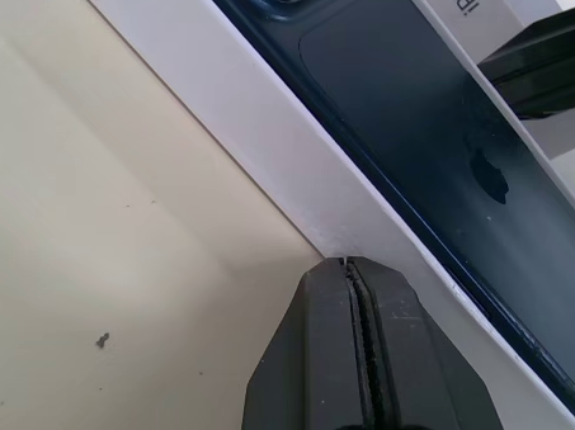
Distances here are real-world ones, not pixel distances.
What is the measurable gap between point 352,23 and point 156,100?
4.7 centimetres

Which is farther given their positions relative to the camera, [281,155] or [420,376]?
[281,155]

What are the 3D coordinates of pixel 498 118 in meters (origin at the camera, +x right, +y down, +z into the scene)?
(0.064, -0.029, 0.149)

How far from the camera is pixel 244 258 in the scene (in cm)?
10.1

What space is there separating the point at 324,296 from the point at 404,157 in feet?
0.125

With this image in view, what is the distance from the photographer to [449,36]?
6.05 inches

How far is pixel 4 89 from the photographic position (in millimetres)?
88

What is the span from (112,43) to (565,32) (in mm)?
140

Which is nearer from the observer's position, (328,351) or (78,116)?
(328,351)

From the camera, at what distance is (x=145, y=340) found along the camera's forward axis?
0.267ft

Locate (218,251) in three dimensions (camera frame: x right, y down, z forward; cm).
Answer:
(-1.3, 0.7, 9.8)

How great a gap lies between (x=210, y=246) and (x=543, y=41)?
0.135 meters

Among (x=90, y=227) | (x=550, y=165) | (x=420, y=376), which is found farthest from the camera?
(x=550, y=165)

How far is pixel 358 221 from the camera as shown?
9.3 cm

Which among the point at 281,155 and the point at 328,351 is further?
the point at 281,155

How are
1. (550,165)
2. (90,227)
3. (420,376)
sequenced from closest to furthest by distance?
(420,376) < (90,227) < (550,165)

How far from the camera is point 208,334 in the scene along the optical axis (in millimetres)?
89

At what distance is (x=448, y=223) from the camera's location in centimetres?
9.7

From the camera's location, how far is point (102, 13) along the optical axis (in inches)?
4.04

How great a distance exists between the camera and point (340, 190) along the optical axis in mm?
92

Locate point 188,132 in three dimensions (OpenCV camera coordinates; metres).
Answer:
(-0.021, -0.017, 0.107)

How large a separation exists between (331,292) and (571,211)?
11.8cm
